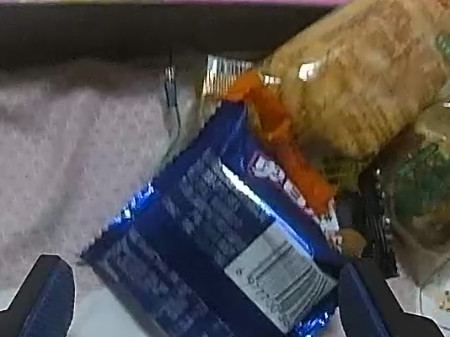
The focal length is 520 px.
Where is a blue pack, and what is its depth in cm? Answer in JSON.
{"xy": [223, 255], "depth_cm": 14.2}
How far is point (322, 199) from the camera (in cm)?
16.2
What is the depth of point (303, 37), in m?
0.168
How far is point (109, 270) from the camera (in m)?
0.151
